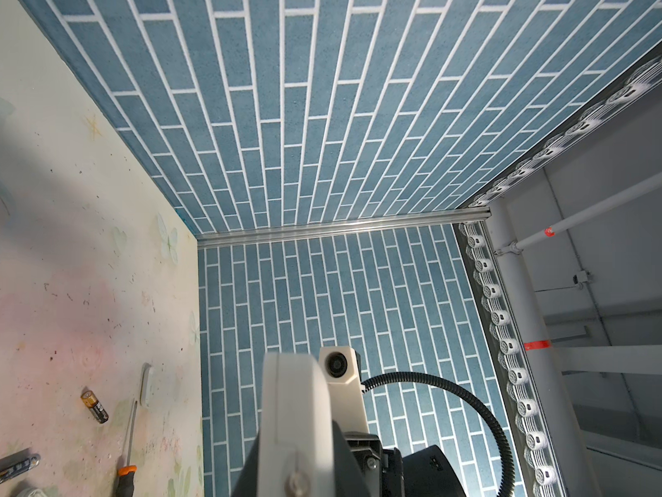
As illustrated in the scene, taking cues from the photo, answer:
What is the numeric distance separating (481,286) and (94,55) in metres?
1.018

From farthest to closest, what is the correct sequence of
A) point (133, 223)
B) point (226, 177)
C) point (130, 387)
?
1. point (226, 177)
2. point (133, 223)
3. point (130, 387)

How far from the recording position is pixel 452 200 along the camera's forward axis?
900 millimetres

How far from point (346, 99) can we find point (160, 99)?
28.4 cm

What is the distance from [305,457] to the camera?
61mm

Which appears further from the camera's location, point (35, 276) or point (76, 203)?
point (76, 203)

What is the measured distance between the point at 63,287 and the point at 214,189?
1.335ft

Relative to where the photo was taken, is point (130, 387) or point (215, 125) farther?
point (215, 125)

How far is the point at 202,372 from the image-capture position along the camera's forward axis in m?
0.721

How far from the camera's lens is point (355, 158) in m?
0.617

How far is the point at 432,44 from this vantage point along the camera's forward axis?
1.376 ft

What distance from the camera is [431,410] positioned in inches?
30.90

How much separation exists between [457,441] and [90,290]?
35.56 inches

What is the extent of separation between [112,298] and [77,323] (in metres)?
0.069

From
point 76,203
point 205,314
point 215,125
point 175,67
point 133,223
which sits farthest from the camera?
point 205,314

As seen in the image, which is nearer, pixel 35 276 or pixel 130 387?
pixel 35 276

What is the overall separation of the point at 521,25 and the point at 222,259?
2.535ft

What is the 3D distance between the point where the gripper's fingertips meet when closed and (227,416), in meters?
0.760

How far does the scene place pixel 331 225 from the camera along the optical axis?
89.6cm

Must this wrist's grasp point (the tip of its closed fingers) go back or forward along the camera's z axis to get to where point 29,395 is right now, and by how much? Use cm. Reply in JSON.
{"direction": "forward", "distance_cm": 10.5}

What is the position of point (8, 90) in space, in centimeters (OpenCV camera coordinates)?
(-28.1, -12.9, 22.0)

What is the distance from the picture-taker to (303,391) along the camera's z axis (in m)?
0.069

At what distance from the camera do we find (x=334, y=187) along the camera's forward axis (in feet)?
2.324

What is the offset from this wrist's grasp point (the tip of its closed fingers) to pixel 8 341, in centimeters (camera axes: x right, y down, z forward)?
(-24.1, 0.8, 9.5)

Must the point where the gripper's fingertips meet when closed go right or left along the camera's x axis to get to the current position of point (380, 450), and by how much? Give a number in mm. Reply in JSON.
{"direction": "right", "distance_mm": 44}

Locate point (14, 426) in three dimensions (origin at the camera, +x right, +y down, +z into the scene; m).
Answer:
(-0.247, 0.129, 0.177)

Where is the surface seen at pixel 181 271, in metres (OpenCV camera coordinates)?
(-0.344, 0.050, 0.594)
